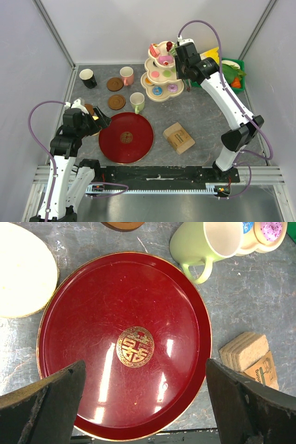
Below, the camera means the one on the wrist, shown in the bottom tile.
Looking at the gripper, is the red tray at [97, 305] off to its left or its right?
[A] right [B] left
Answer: B
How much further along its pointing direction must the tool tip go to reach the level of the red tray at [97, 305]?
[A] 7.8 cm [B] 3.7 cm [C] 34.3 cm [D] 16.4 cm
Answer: D
